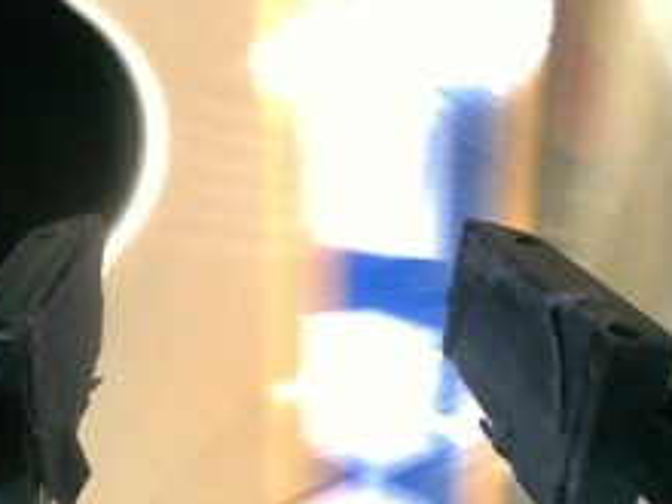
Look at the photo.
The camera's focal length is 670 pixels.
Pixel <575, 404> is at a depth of 7.6 centimetres.
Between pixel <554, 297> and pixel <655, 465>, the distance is 1.9 centimetres.
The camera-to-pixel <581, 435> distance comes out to 7.6 centimetres.
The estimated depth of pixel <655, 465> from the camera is 7.1 centimetres.
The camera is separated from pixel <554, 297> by 8.1 centimetres.
